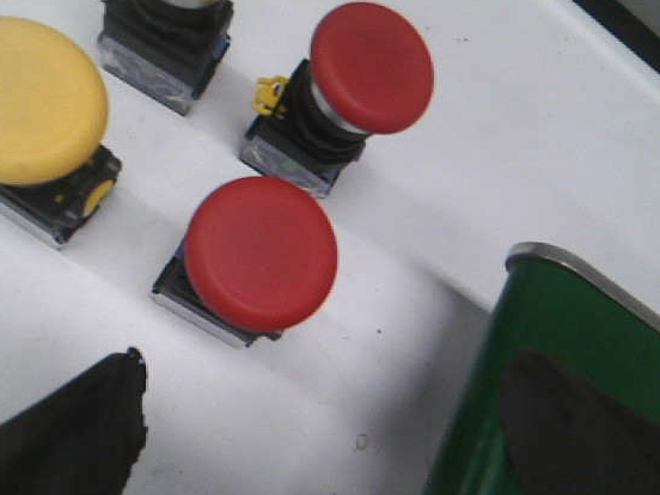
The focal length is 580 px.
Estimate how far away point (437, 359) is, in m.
0.237
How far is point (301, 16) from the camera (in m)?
0.247
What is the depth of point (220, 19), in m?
0.184
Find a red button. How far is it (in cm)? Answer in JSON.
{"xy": [260, 244], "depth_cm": 14.2}
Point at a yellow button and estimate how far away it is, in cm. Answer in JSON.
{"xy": [25, 95], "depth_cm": 13.0}
